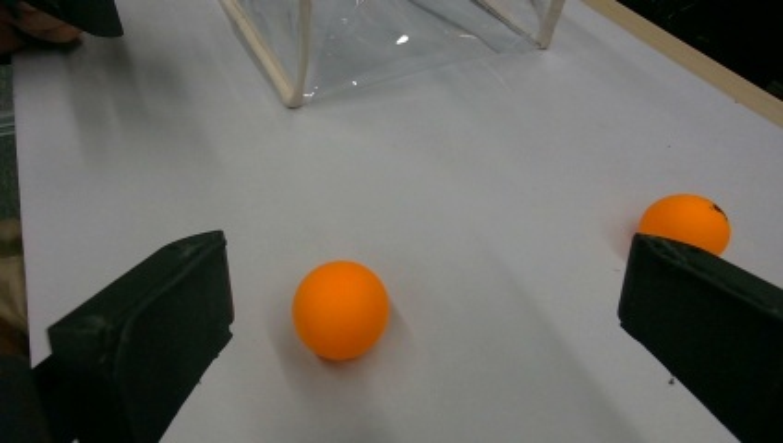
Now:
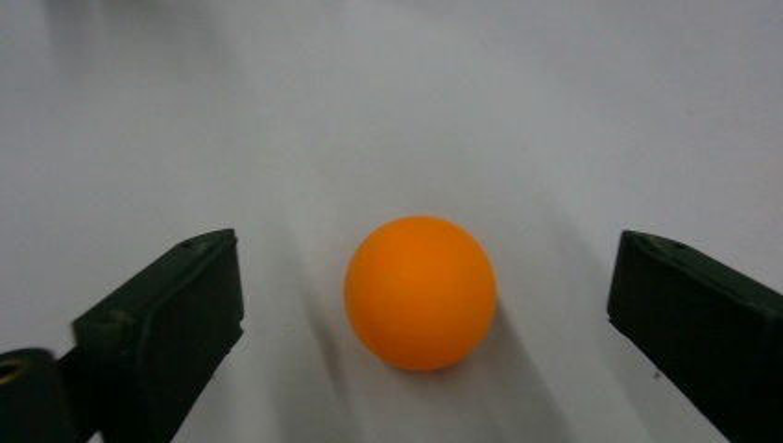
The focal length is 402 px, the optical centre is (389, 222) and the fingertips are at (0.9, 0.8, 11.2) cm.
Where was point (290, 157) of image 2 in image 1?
[254, 226]
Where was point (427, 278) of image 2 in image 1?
[342, 296]
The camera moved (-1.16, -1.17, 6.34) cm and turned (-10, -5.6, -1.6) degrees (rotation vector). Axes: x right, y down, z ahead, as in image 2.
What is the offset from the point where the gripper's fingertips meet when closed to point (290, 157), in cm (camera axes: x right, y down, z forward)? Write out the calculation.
Same point in image 1: (254, 226)
Lens distortion: small
With the camera's turn undone = (254, 226) rotated by (10, 5.6, 1.6) degrees = (296, 153)
Shift in x = 296 - 290 = 6 px, too small to triangulate
Depth ≈ 14.6 cm
Right of the camera = (x - centre x) · depth / focal length = (290 - 389) · 14.6 / 402 = -3.6 cm
Down from the camera = (y - centre y) · depth / focal length = (157 - 222) · 14.6 / 402 = -2.4 cm
Offset = (right, down, depth) - fingertips = (-3.6, -2.4, 14.6) - (0.9, 0.8, 11.2) = (-4.5, -3.2, 3.4) cm
If I closed now, would that point be between the fingertips? no
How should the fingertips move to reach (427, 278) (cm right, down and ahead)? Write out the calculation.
Same point in image 1: (342, 296)
Lens distortion: small
With the camera's turn undone = (342, 296) rotated by (10, 5.6, 1.6) degrees = (381, 224)
Shift in y = 224 - 278 = -54 px
Pixels from centre = 224 - 222 = 2 px
Depth = (focal length · move down - pixels from centre · move ahead) / shift = (402 · (-1.17) - 2 · 6.34) / (-54) = (-470.34 - 12.68) / (-54) = -483.02 / (-54) = 8.9 cm
Right of the camera = (x - centre x) · depth / focal length = (427 - 389) · 8.9 / 402 = 0.8 cm
Down from the camera = (y - centre y) · depth / focal length = (278 - 222) · 8.9 / 402 = 1.2 cm
Offset = (right, down, depth) - fingertips = (0.8, 1.2, 8.9) - (0.9, 0.8, 11.2) = (-0.1, 0.4, -2.3) cm
If I closed now, would that point be between the fingertips? yes
